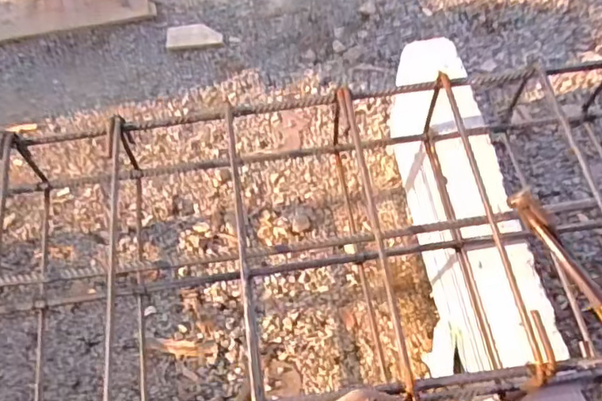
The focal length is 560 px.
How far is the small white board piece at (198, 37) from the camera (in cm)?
109.1
